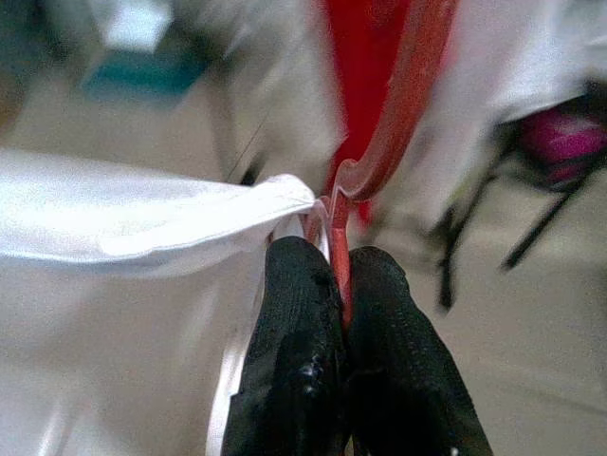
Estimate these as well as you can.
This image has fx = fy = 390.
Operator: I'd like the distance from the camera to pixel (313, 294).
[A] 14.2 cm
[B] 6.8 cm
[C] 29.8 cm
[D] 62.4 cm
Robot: [B]
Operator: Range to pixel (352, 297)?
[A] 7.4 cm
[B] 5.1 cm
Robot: [A]
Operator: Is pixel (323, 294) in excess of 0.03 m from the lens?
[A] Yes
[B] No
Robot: [A]
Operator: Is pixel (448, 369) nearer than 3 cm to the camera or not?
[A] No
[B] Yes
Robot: [A]
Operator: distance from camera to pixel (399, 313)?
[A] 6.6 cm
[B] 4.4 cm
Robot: [A]
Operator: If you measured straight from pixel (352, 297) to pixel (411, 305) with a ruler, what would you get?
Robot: 1.1 cm
